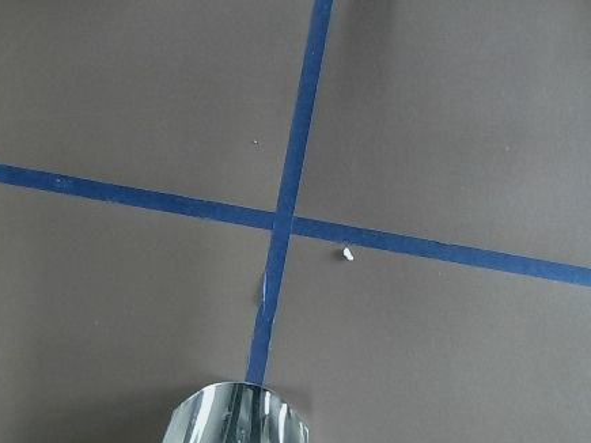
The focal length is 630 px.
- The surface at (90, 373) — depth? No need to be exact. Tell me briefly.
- Maybe 0.34m.
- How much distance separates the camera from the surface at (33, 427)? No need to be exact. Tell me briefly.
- 0.33m, roughly.
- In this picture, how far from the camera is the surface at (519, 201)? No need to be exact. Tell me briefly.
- The camera is 0.35m from the surface at (519, 201).
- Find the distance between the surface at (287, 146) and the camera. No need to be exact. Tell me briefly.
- 0.34m, roughly.
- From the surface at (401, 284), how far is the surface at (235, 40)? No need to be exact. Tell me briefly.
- About 0.16m.
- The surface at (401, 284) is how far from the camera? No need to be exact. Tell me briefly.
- Close to 0.34m.
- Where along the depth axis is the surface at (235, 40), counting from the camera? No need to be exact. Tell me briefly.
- Estimated at 0.35m.
